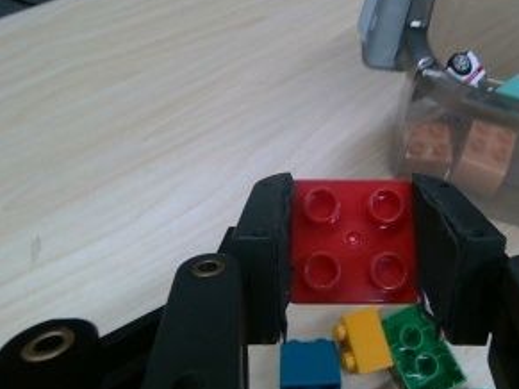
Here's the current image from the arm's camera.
The yellow plastic block seen at x=359, y=334 and the small dark-blue plastic building block seen at x=309, y=363 sit about 3 centimetres from each other.
The yellow plastic block seen at x=359, y=334 appears at a camera distance of 21 centimetres.
